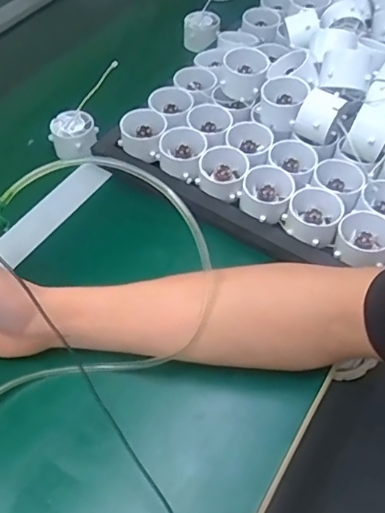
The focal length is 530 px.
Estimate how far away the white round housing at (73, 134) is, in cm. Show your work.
Edge pixels: (48, 136), (96, 136)
Actual span ≈ 5.6 cm
Apparent span = 96 − 48 = 48 px
Depth = focal length × actual span ÷ apparent span = 530 × 5.6 ÷ 48 = 61.8 cm
